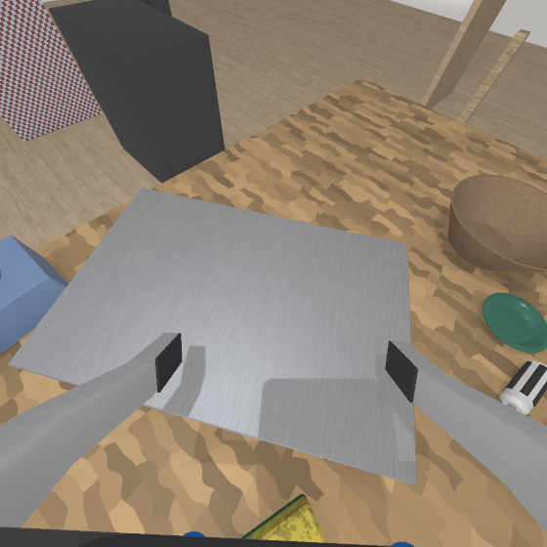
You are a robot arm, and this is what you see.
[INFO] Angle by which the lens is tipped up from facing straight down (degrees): 29°
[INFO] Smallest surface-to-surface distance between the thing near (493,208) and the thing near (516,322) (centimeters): 2.3 centimetres
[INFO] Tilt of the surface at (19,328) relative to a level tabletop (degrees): 90°
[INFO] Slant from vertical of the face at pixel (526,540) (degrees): 90°
